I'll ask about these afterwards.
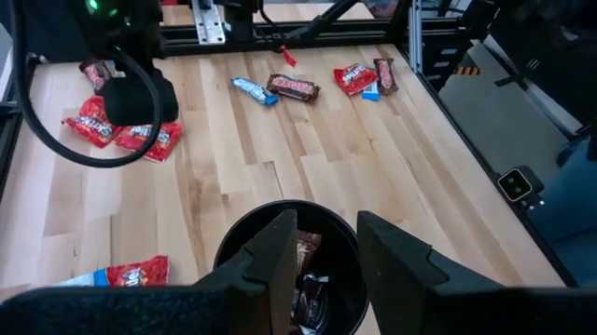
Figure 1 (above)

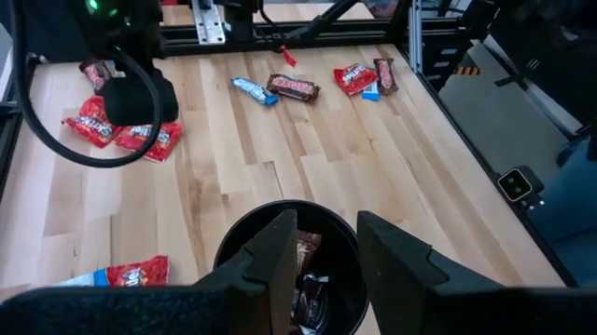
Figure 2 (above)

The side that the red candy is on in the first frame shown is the left.
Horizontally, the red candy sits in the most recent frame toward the left.
